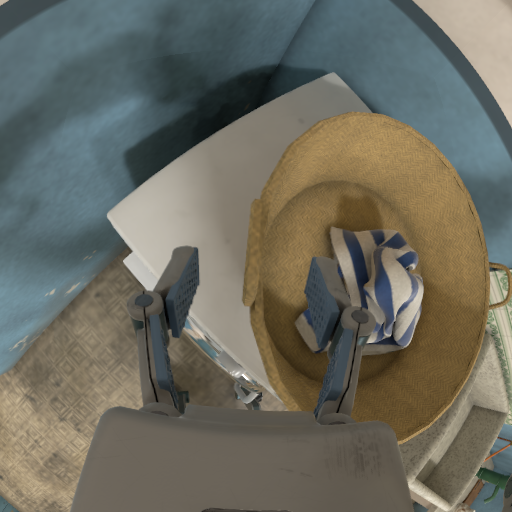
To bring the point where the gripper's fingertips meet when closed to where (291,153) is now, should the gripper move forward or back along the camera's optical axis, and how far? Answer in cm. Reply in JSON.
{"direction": "forward", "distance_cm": 10.4}

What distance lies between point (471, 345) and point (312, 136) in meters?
0.421

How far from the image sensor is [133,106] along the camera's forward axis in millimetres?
373

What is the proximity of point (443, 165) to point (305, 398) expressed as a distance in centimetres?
40.9

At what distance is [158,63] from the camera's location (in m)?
0.319

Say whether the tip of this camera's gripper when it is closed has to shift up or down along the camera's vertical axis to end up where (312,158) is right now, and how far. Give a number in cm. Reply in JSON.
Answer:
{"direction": "up", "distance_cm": 13.7}

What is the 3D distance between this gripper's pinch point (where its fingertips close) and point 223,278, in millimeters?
221

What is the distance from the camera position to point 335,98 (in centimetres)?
46.1

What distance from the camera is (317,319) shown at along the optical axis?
120 millimetres

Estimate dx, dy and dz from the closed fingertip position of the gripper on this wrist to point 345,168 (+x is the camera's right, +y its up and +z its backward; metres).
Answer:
(0.145, 0.154, -0.255)

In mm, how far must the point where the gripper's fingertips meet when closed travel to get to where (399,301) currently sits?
253

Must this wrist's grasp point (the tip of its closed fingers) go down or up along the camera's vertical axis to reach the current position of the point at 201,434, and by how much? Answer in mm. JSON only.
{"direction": "down", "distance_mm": 23}

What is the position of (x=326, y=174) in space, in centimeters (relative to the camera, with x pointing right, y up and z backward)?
(11.1, 12.8, -39.2)

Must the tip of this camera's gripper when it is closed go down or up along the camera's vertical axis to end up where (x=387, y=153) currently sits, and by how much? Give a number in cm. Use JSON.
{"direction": "up", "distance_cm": 17.6}

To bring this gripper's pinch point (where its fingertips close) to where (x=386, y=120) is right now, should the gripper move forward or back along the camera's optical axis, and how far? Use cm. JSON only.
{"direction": "forward", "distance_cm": 16.1}

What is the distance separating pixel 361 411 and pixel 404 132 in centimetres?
40.8

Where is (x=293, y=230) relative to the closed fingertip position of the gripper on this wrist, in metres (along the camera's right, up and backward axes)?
(0.056, 0.051, -0.248)

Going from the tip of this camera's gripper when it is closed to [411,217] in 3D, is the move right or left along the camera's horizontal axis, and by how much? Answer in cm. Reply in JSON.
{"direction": "right", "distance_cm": 30.1}

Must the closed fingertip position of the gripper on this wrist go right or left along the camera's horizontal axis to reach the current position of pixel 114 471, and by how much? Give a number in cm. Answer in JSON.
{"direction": "left", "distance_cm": 2.6}

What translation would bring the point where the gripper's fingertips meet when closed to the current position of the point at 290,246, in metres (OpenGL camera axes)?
(0.051, 0.027, -0.243)
